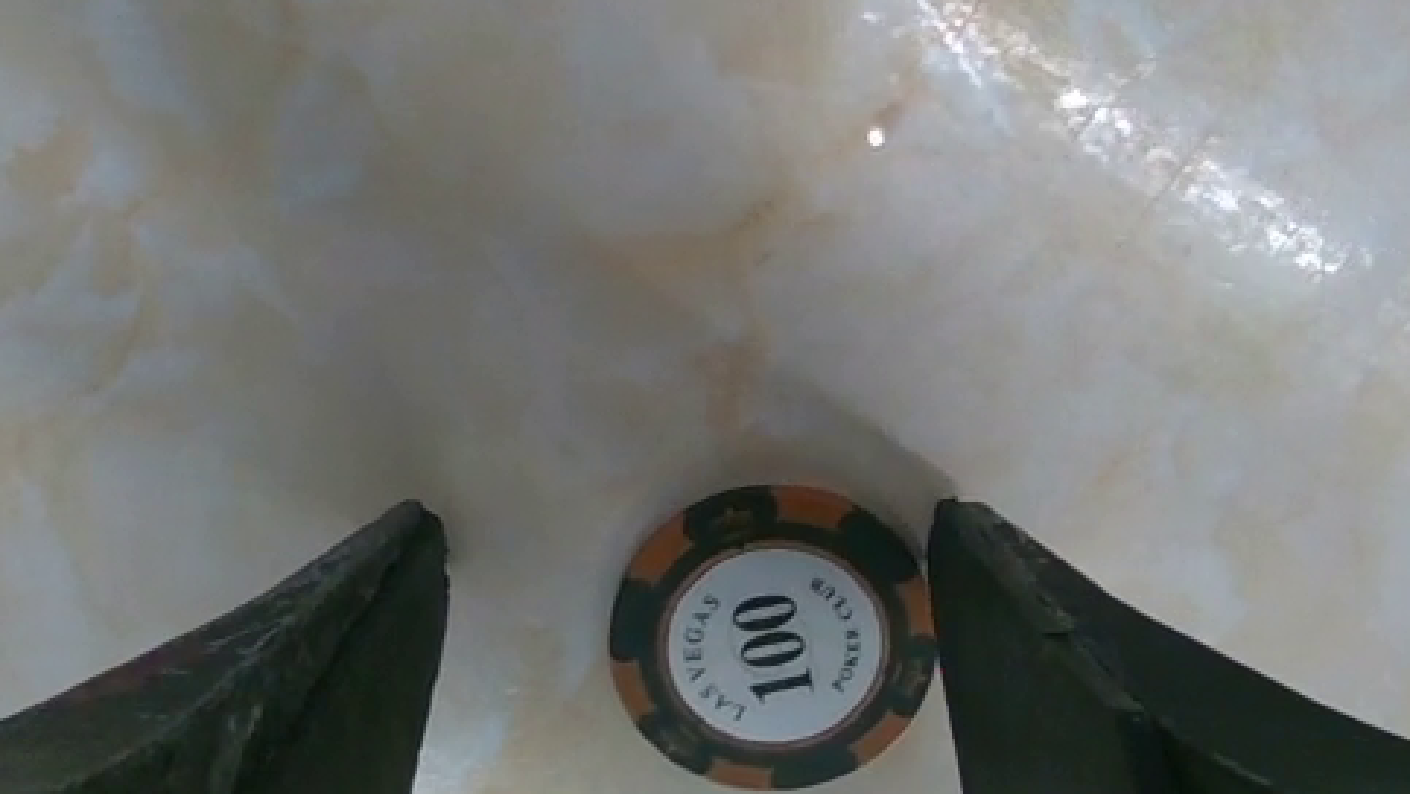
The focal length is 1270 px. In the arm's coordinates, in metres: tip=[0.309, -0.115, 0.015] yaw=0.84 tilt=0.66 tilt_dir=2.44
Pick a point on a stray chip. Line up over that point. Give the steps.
Stray chip: at (775, 637)
Where the gripper would land: (692, 517)
Offset right in the image ≈ 0.010 m
Offset up in the image ≈ -0.015 m
Image right, in the arm's axes = (cos(yaw), sin(yaw)) = (cos(0.84), sin(0.84)) = (0.667, 0.745)
Image up, in the arm's axes = (-sin(yaw), cos(yaw)) = (-0.745, 0.667)
Move = offset right × image right + offset up × image up = 0.010 × (0.667, 0.745) + (-0.015) × (-0.745, 0.667) = (0.018, -0.003) m
New position = tip + move = (0.309, -0.115) + (0.018, -0.003) = (0.327, -0.118) m
Distance to move = √(0.018² + (-0.003)²) = 0.018 m
Lined up before moving (within 0.02 m)? 0.018 < 0.02, so yes
